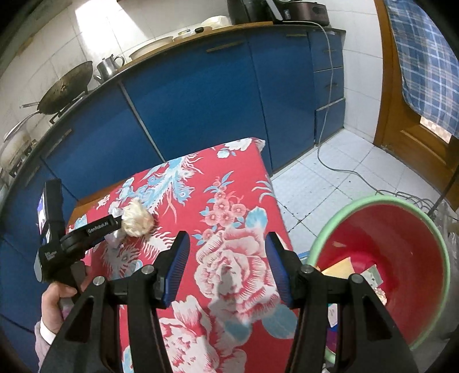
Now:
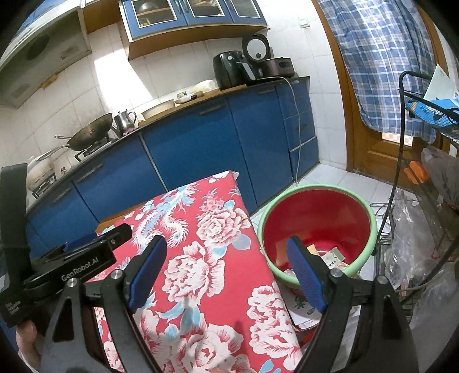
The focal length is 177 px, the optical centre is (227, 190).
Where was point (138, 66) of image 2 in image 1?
[129, 5]
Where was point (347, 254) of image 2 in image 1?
[386, 278]
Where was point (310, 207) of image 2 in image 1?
[370, 223]
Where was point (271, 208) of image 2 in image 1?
[328, 234]
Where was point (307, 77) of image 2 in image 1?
[343, 31]
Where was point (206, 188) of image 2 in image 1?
[212, 168]
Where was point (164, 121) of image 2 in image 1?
[154, 62]
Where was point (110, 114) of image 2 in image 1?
[89, 62]
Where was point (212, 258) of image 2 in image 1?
[225, 340]
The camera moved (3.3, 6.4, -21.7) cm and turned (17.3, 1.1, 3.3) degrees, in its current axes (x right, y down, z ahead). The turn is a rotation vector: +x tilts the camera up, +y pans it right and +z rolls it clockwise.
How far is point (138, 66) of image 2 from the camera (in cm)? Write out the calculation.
Same point in image 1: (129, 5)
Lens distortion: too large to triangulate
Estimated depth ~ 90.9 cm
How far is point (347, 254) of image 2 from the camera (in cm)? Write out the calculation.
Same point in image 1: (386, 278)
Lens distortion: too large to triangulate
Estimated depth ~ 40.8 cm
